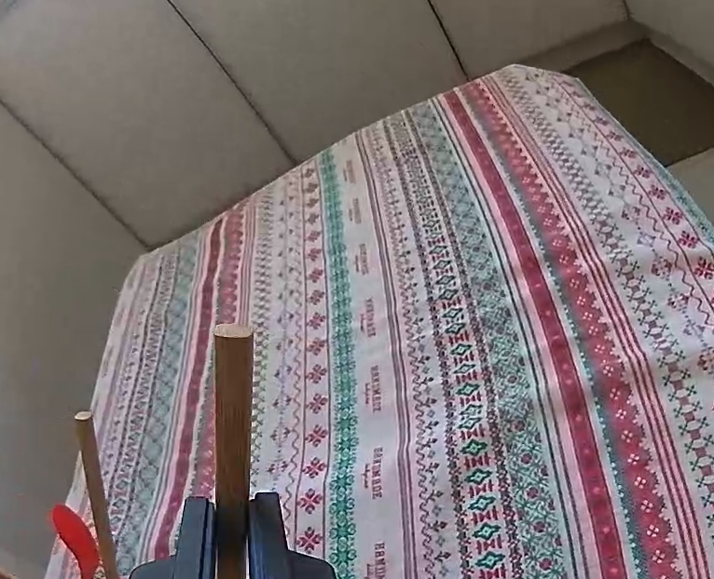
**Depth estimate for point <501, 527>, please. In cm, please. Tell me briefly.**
Point <501, 527> appears at a camera distance of 30.3 centimeters.

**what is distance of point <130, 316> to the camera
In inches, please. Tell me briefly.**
The distance from the camera to point <130, 316> is 25.1 inches.

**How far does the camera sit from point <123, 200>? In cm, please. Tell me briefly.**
Point <123, 200> has a depth from the camera of 117.5 centimeters.

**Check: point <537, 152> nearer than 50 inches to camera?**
Yep

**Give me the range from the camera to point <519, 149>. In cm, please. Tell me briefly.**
From the viewpoint of this photo, point <519, 149> is 51.6 centimeters away.

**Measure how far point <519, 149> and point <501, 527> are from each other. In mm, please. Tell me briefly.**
Between point <519, 149> and point <501, 527>, the distance is 346 millimeters.

